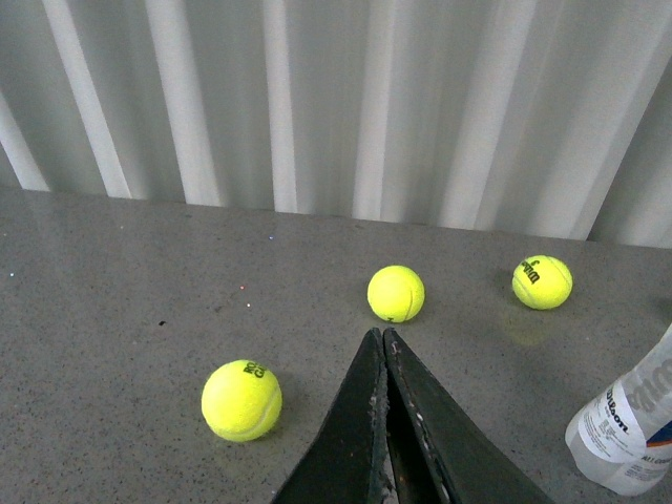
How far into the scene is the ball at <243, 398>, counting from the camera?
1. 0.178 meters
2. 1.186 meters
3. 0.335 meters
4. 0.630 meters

3.

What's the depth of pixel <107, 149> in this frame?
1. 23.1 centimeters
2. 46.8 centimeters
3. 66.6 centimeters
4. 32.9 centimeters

3.

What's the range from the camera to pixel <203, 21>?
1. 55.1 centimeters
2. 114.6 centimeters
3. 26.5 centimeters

1.

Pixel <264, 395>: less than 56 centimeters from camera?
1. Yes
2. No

1.

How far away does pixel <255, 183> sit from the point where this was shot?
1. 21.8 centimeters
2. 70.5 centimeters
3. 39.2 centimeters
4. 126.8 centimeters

2.

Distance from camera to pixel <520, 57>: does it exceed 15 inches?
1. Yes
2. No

1.

